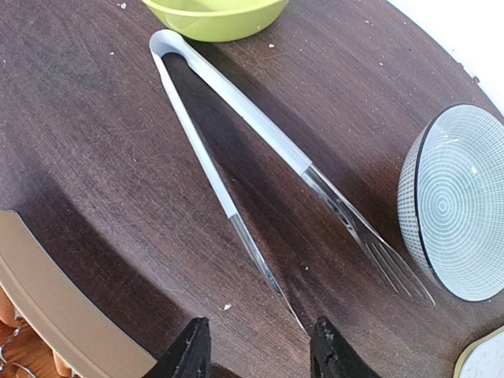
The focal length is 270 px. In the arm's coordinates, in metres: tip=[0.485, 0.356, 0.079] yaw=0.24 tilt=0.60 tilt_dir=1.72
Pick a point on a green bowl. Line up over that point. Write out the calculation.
Green bowl: at (201, 20)
Spot straight below the gripper: (253, 296)
Gap right in the picture ~ -0.029 m
Gap up in the picture ~ 0.150 m
Picture right, in the arm's axes = (cos(yaw), sin(yaw)) = (cos(0.24), sin(0.24)) = (0.971, 0.238)
Picture up, in the arm's axes = (-sin(yaw), cos(yaw)) = (-0.238, 0.971)
Move = gap right * picture right + gap up * picture up = -0.029 * (0.971, 0.238) + 0.150 * (-0.238, 0.971) = (-0.064, 0.139) m
Goal = tip + move = (0.485, 0.356) + (-0.064, 0.139) = (0.421, 0.495) m
Distance to move = sqrt((-0.064)**2 + 0.139**2) = 0.153 m
Lined up before the move (within 0.02 m)? 0.153 >= 0.02, so no
